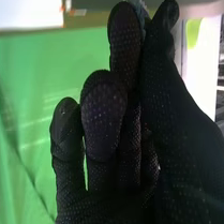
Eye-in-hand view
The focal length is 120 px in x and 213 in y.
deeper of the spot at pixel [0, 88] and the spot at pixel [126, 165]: spot at pixel [0, 88]
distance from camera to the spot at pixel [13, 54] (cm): 96
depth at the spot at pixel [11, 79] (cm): 99
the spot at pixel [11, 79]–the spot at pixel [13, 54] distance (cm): 12
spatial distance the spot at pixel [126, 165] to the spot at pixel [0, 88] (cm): 129
